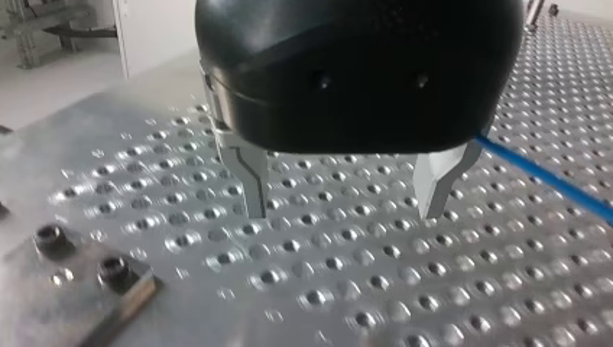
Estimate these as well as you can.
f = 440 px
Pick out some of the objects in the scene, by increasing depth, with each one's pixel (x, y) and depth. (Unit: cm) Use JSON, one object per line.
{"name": "metal plate", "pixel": [57, 302], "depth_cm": 14.9}
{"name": "black bolt", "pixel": [114, 271], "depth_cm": 16.1}
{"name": "black bolt", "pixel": [51, 239], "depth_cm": 16.6}
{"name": "metal plate", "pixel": [344, 255], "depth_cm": 18.9}

